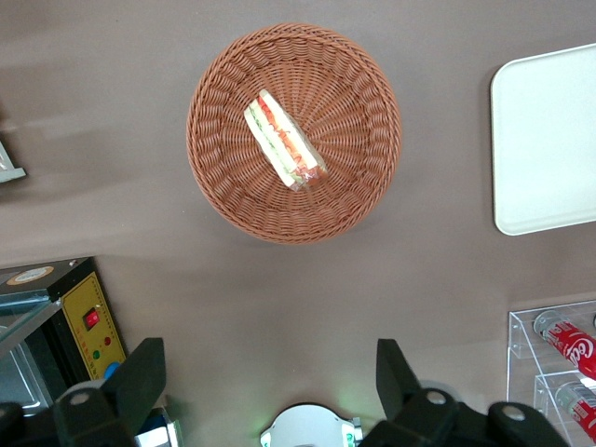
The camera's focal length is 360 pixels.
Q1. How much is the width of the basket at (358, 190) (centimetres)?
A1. 29.0 centimetres

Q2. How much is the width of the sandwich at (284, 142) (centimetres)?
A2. 5.5 centimetres

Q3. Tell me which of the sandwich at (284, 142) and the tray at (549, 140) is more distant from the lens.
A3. the tray

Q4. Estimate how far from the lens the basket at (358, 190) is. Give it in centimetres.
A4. 53.8 centimetres

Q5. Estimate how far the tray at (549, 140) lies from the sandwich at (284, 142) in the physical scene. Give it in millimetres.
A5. 412 millimetres

